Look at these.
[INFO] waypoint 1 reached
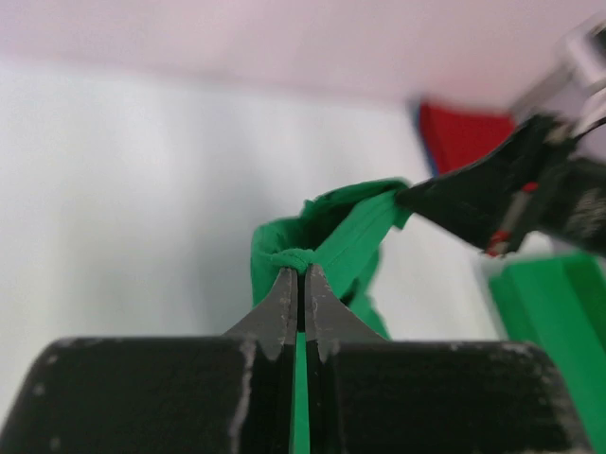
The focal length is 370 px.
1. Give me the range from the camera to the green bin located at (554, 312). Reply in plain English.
Close to 678 mm.
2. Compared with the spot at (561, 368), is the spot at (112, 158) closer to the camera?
yes
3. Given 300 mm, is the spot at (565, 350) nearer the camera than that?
no
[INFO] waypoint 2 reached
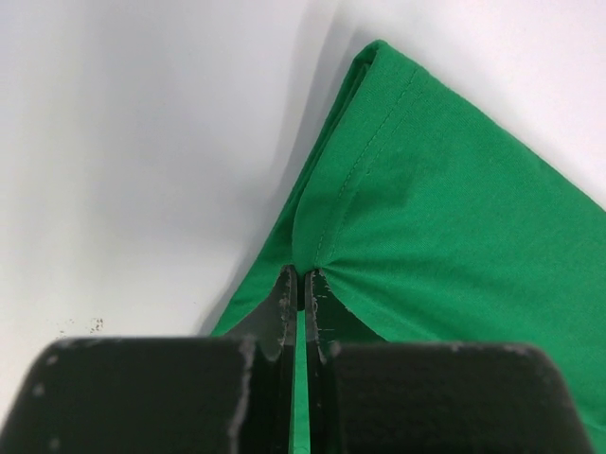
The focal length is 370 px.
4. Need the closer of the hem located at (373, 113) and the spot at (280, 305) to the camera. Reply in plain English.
The spot at (280, 305), by the look of it.
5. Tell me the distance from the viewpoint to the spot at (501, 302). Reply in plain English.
Approximately 194 mm.
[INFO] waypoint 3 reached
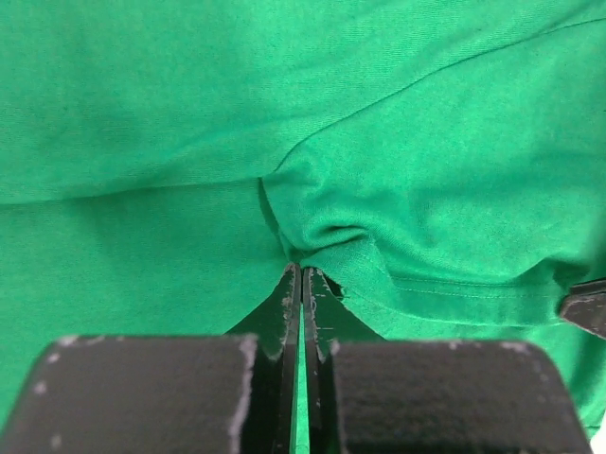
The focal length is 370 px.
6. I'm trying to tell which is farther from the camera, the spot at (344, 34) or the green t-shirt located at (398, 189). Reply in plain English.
The green t-shirt located at (398, 189) is further.
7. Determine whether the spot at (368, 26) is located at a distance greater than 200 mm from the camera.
no
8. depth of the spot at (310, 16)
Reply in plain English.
Approximately 142 mm.
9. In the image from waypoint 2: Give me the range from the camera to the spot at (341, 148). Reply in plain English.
153 mm, roughly.
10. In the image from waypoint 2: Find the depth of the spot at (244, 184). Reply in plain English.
About 156 mm from the camera.
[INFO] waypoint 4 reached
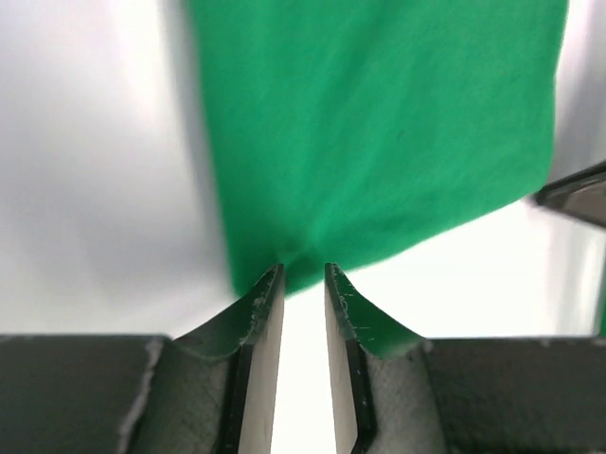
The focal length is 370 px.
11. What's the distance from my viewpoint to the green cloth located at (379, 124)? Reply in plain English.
Approximately 150 mm.
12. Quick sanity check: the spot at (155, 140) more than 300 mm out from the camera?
no
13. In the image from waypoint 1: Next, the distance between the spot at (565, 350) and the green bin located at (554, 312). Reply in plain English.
Somewhere around 68 mm.
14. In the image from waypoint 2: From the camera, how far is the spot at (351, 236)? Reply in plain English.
Looks like 162 mm.
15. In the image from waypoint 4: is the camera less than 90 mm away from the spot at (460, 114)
no
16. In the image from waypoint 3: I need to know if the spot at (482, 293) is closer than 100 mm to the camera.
no
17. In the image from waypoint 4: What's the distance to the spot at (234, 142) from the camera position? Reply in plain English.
123 mm from the camera.
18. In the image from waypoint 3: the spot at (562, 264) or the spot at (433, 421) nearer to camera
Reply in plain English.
That would be the spot at (433, 421).
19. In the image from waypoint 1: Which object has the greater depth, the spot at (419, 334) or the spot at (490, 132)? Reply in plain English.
The farther one is the spot at (490, 132).
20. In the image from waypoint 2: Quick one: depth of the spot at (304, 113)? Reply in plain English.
Close to 152 mm.
